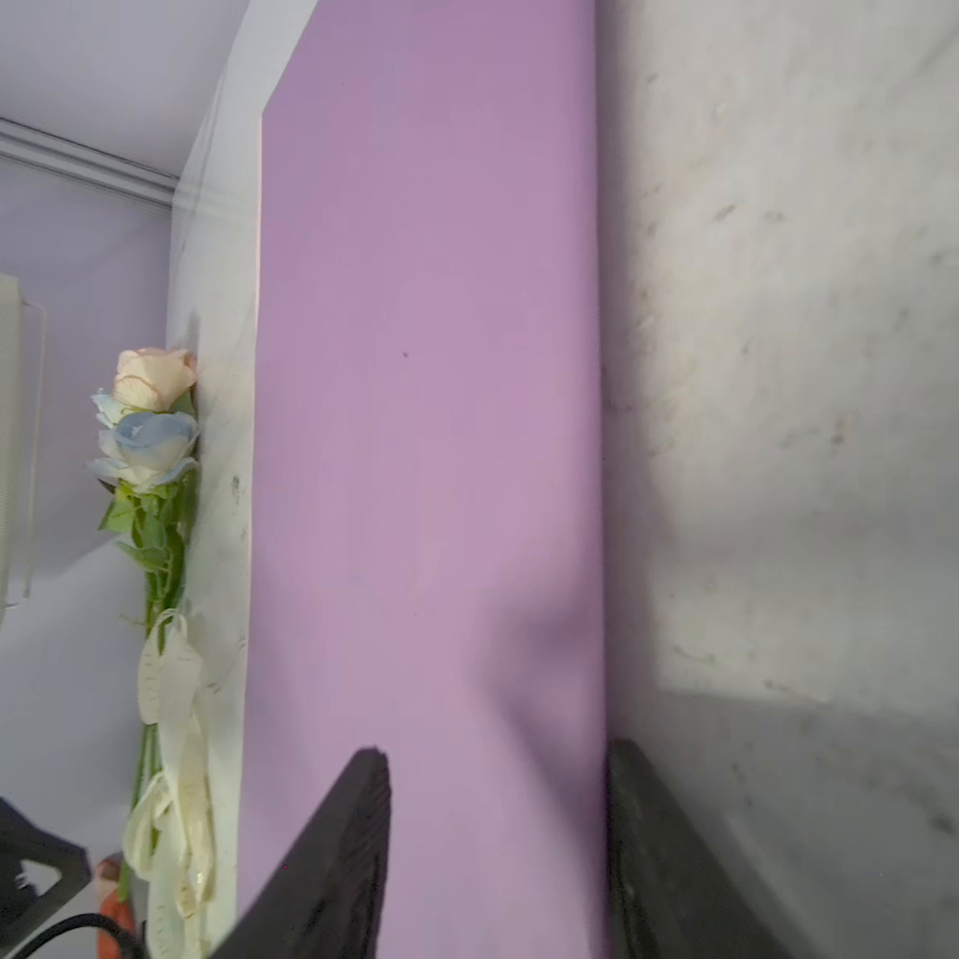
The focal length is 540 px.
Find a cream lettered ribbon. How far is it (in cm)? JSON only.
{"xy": [178, 873], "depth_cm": 33.7}
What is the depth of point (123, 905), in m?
0.622
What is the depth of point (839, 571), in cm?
7.1
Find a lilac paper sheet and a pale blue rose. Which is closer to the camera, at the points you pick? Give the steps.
Lilac paper sheet: at (429, 437), depth ~ 13.7 cm
Pale blue rose: at (146, 447), depth ~ 41.0 cm
Depths: 13.7 < 41.0
Answer: lilac paper sheet
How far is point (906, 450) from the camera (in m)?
0.065
